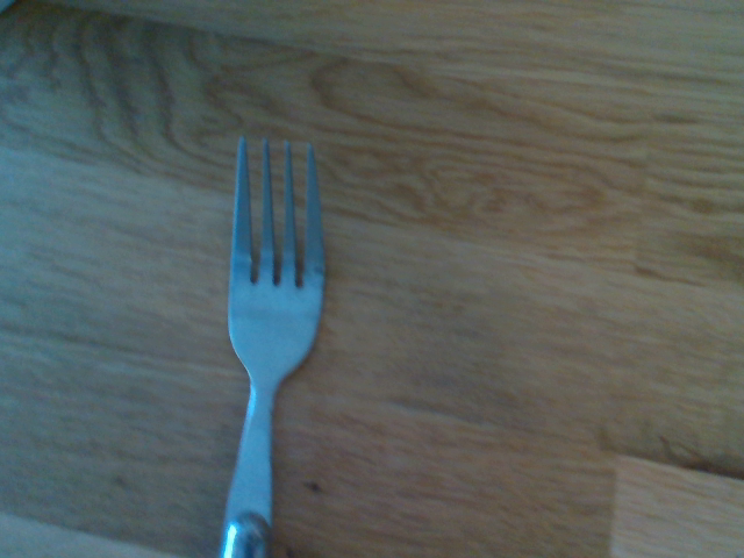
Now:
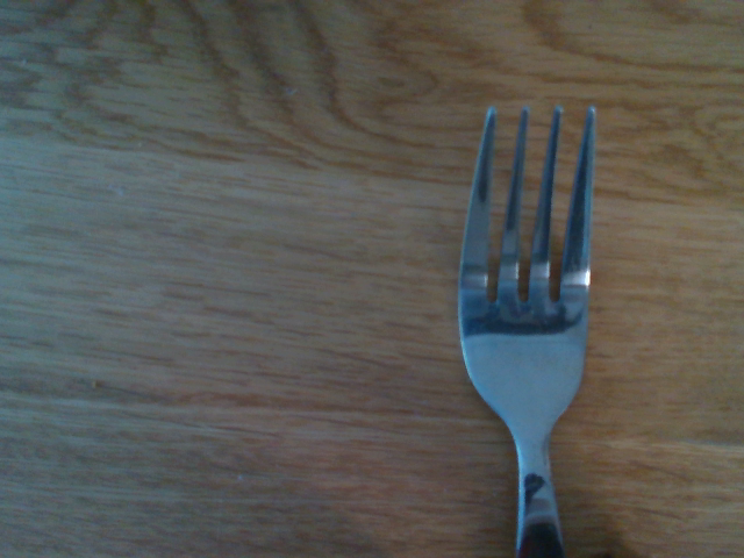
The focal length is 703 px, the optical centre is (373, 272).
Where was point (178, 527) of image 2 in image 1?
[10, 420]
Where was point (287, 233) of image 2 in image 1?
[119, 220]
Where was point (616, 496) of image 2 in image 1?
[323, 437]
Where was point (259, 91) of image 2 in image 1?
[117, 118]
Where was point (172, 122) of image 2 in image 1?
[53, 135]
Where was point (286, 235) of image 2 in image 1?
[118, 222]
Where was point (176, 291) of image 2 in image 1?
[35, 254]
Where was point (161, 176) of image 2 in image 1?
[39, 172]
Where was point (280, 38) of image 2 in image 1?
[137, 82]
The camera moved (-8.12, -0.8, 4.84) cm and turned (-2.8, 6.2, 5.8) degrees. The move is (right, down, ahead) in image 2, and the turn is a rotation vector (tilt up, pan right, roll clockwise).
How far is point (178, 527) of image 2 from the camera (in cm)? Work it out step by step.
Same point in image 1: (10, 420)
Lens distortion: small
Without the rotation = (10, 420) rotated by (2.8, -6.2, -5.8) degrees = (-71, 434)
Disparity in x = -71 - 178 = -249 px
Pixels from centre = -71 - 373 = -444 px
Depth = (focal length * move right - pixels from centre * move ahead) / disparity = (703 * (-8.12) - (-444) * 4.84) / (-249) = (-5708.36 - (-2148.96)) / (-249) = -3559.4 / (-249) = 14.3 cm
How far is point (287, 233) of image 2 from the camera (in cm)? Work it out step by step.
Same point in image 1: (119, 220)
Lens distortion: small
Without the rotation = (119, 220) rotated by (2.8, -6.2, -5.8) degrees = (22, 213)
Disparity in x = 22 - 287 = -265 px
Pixels from centre = 22 - 373 = -351 px
Depth = (focal length * move right - pixels from centre * move ahead) / disparity = (703 * (-8.12) - (-351) * 4.84) / (-265) = (-5708.36 - (-1698.84)) / (-265) = -4009.52 / (-265) = 15.1 cm
